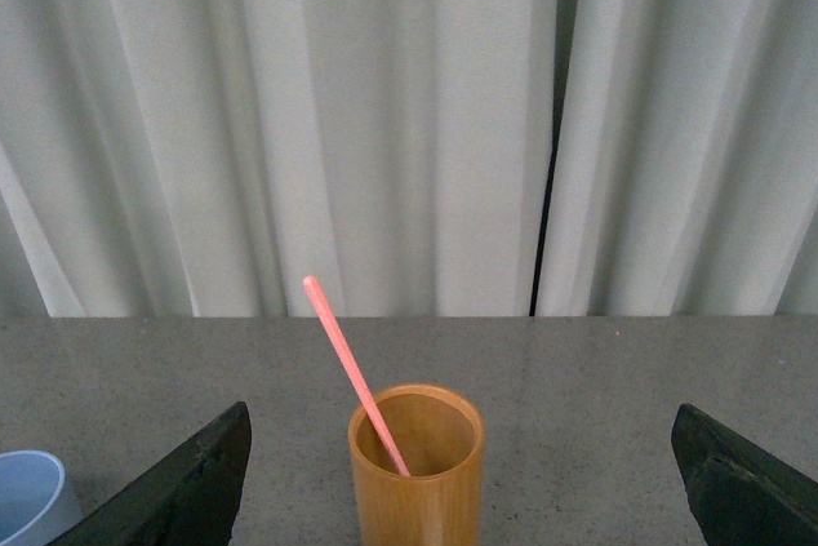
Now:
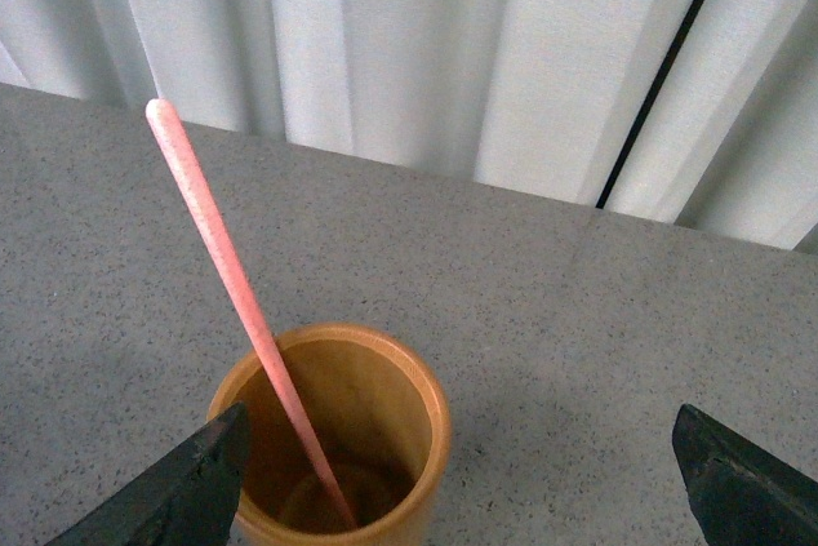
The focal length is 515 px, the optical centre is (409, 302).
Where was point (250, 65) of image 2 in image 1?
[260, 268]
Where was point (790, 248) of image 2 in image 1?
[667, 314]
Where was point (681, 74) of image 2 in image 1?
[555, 219]
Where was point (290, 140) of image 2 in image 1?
[296, 315]
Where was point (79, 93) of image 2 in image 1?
[127, 313]
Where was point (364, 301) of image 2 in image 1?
hidden
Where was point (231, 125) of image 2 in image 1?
[249, 313]
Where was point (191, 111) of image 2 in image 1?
[219, 309]
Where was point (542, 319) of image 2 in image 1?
[514, 394]
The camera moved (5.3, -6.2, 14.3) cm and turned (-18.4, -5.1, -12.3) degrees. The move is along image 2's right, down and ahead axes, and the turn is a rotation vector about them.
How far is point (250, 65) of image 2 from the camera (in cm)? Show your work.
In image 1: (260, 268)
Lens distortion: small
With the camera's turn undone = (260, 268) rotated by (18.4, 5.1, 12.3) degrees = (328, 67)
Shift in x = 328 - 250 = 78 px
Pixels from centre = 328 - 409 = -81 px
Depth = (focal length · move right - pixels from centre · move ahead) / shift = (515 · 5.3 - (-81) · 14.3) / 78 = (2729.5 - (-1158.3)) / 78 = 3887.8 / 78 = 49.8 cm
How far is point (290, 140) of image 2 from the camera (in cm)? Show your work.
In image 1: (296, 315)
Lens distortion: small
With the camera's turn undone = (296, 315) rotated by (18.4, 5.1, 12.3) degrees = (357, 126)
Shift in x = 357 - 290 = 67 px
Pixels from centre = 357 - 409 = -52 px
Depth = (focal length · move right - pixels from centre · move ahead) / shift = (515 · 5.3 - (-52) · 14.3) / 67 = (2729.5 - (-743.6)) / 67 = 3473.1 / 67 = 51.8 cm
